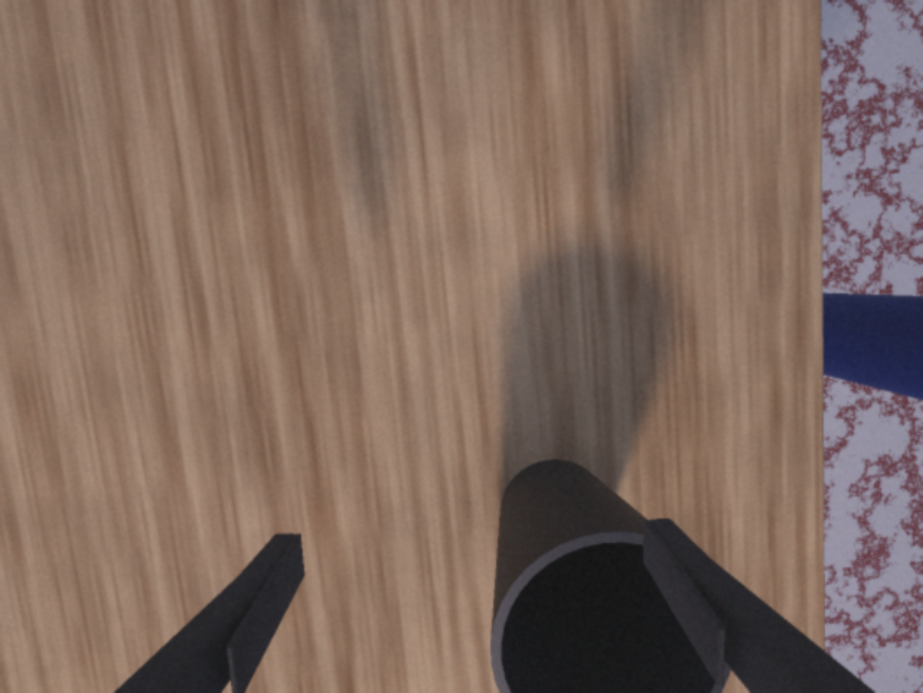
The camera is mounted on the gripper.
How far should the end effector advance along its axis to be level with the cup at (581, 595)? 7.3 centimetres.
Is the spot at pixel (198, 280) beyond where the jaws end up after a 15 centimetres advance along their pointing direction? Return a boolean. False
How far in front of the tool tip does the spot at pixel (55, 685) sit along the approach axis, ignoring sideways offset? 9.4 centimetres.
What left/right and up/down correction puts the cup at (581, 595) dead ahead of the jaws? Right: 4.5 centimetres, down: 6.2 centimetres.
